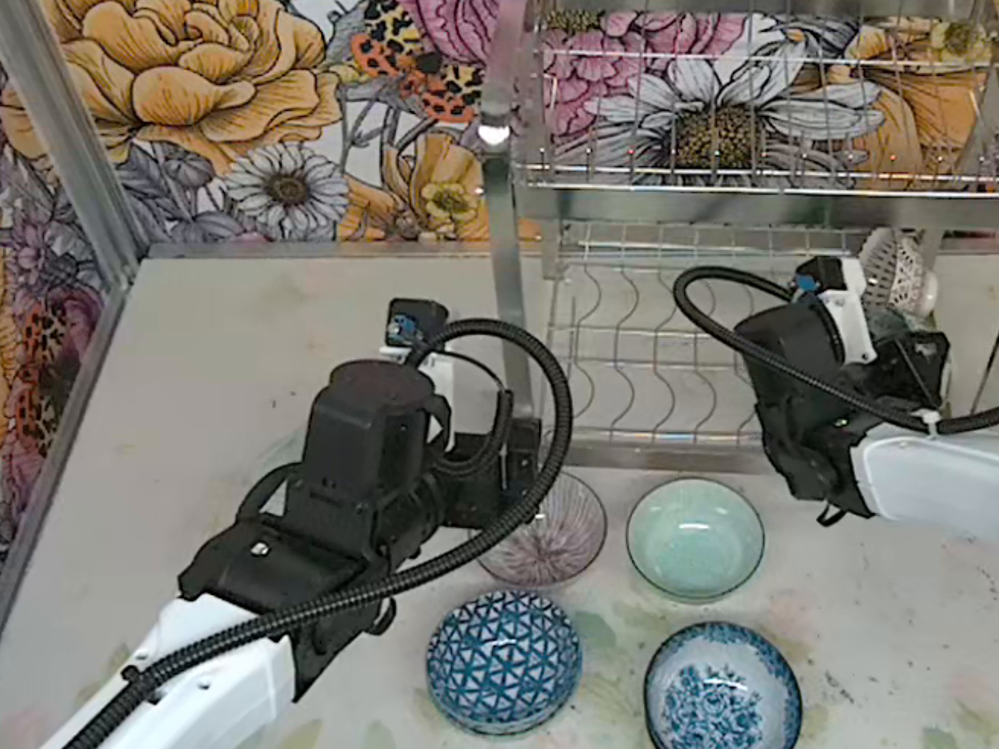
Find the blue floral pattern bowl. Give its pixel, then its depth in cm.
(722, 707), 88.0 cm
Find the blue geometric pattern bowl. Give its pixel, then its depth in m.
(503, 662), 0.907 m
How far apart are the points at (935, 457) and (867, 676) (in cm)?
31.2
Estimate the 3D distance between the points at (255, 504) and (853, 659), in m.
0.526
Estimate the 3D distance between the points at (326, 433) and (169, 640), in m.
0.125
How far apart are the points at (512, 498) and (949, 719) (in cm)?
41.3
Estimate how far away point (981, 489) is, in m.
0.656
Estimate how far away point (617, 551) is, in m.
0.939
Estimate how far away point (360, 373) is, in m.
0.627
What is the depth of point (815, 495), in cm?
79.4
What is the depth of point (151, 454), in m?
1.075
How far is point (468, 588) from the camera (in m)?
0.977
